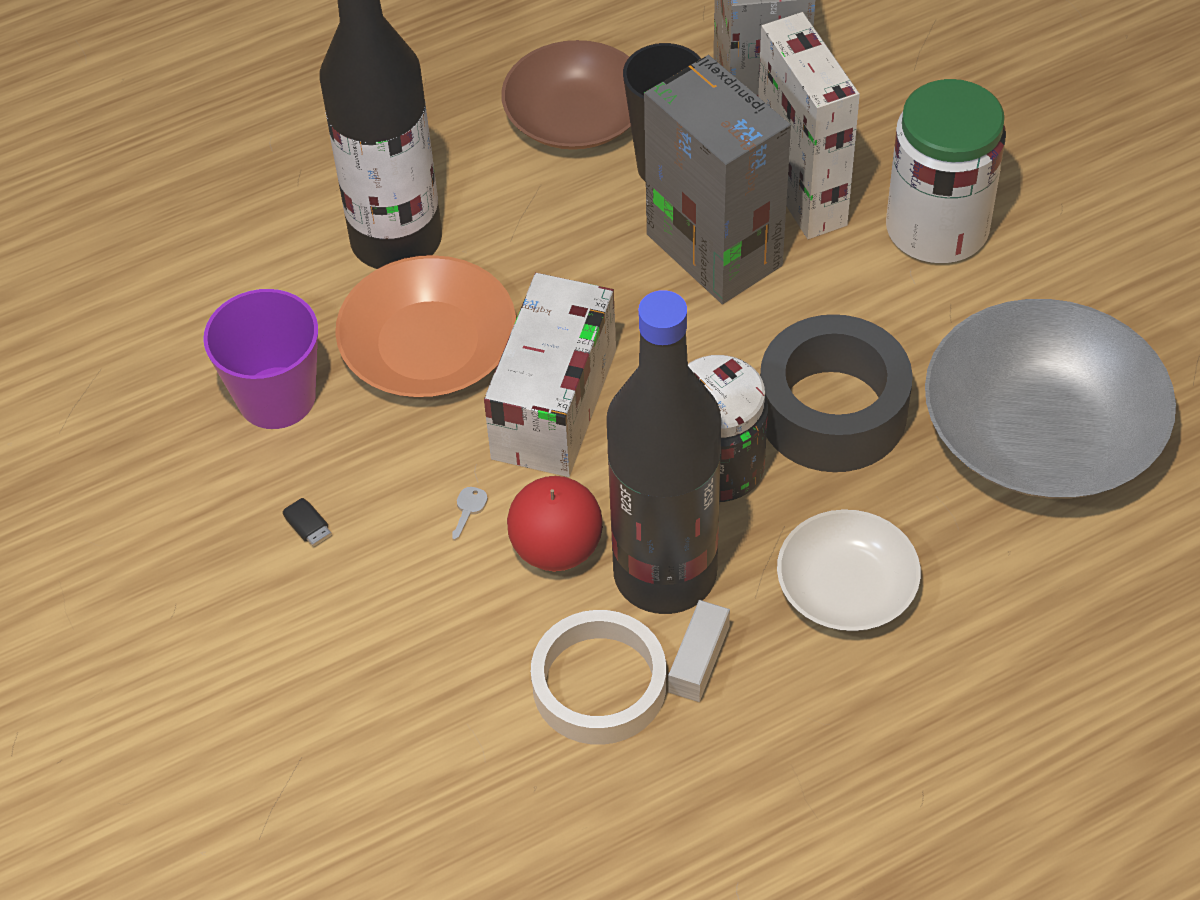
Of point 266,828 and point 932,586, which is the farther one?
point 932,586

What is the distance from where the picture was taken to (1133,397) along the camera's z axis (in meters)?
1.662

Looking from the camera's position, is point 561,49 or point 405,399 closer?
point 405,399

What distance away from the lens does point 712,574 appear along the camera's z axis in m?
1.580

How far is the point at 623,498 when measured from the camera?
1486mm

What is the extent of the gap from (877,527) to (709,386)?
0.162 metres

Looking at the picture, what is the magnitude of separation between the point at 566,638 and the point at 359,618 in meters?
0.153

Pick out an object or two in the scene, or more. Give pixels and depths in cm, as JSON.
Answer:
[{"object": "plug", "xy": [307, 522], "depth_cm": 162.9}, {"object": "box", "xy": [551, 374], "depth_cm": 161.6}]

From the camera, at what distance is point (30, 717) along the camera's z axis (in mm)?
1551

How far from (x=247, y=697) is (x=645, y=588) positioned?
0.291m

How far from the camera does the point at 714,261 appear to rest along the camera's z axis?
171.7cm

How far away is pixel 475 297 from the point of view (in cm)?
174.6

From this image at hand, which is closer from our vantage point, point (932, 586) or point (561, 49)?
point (932, 586)

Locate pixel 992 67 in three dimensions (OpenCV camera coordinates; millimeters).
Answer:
(337, -328, 1892)

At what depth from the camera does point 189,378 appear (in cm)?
172.2

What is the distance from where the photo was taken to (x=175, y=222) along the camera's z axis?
5.958 ft

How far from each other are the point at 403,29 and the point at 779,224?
0.427 metres

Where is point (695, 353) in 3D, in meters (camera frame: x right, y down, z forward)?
(0.075, -0.075, 1.721)
